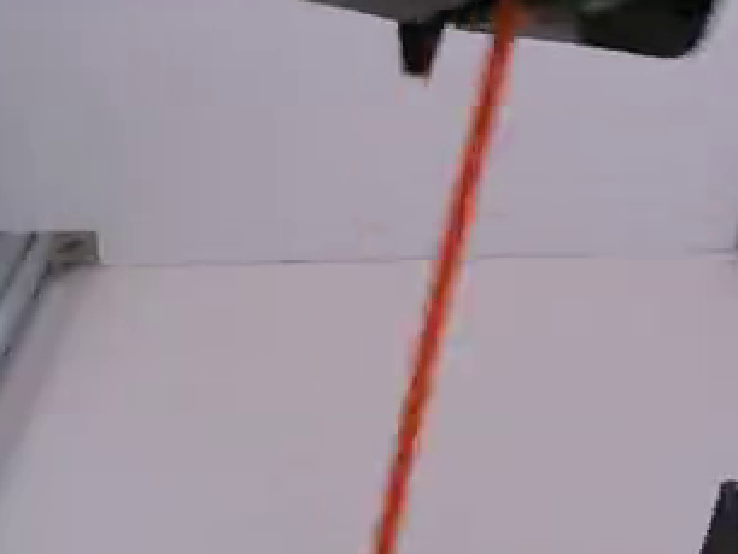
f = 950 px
Operator: Point (x=119, y=415) or point (x=546, y=275): which one is nearer the camera?
Robot: point (x=119, y=415)
Operator: farther from camera: point (x=674, y=8) or point (x=659, y=446)?
Robot: point (x=659, y=446)
Operator: Which of the two, point (x=348, y=328) or point (x=628, y=480), is further from the camera?
Robot: point (x=348, y=328)
Operator: Under 0.4 m from the camera, point (x=230, y=429)? Reply YES or NO.
Robot: NO
Operator: How distant is point (x=119, y=415) from point (x=348, y=328), in meters?
Robot: 0.209 m
Operator: How far are point (x=546, y=275) and point (x=659, y=446) from each other, in meters?
Robot: 0.231 m
